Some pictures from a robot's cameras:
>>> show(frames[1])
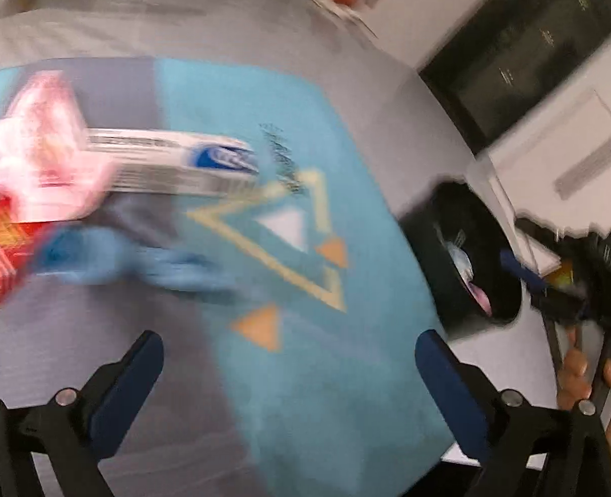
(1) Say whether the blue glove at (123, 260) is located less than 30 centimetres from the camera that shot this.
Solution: yes
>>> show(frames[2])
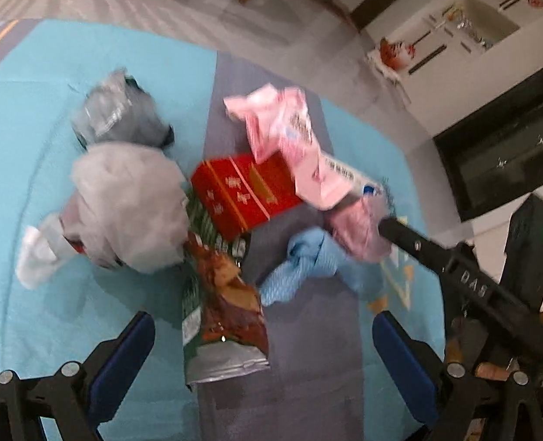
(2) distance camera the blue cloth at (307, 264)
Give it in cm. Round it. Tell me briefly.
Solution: Close to 21 centimetres.
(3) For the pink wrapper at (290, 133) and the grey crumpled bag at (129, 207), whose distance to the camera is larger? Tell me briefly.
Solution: My answer is the pink wrapper.
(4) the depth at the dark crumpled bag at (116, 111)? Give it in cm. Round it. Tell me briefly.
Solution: I'd estimate 14 centimetres.
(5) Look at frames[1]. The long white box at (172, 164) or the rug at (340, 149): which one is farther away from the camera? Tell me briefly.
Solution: I'd go with the rug.
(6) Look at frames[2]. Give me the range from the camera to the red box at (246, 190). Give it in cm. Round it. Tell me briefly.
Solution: About 19 centimetres.
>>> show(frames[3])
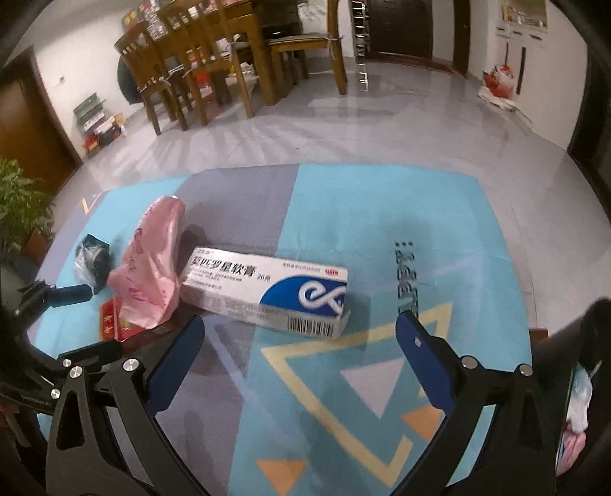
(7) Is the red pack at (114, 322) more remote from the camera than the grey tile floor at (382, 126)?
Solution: no
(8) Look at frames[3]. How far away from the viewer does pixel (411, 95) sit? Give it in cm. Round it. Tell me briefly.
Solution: Approximately 123 centimetres.
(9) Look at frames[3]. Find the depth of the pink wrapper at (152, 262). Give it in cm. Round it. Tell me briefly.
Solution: Somewhere near 16 centimetres.
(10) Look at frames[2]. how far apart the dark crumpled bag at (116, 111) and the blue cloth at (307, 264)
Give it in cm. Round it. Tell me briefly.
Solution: Around 18 centimetres.
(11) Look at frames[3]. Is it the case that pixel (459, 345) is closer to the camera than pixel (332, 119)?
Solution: yes
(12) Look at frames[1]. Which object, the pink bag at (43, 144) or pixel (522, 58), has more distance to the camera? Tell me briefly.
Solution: Pixel (522, 58) is further.
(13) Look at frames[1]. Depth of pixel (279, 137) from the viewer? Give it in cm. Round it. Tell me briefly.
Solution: Approximately 30 centimetres.
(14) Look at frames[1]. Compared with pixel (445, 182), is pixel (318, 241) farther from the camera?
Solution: no
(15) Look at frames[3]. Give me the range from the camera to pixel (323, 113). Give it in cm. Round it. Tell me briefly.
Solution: Roughly 111 centimetres.
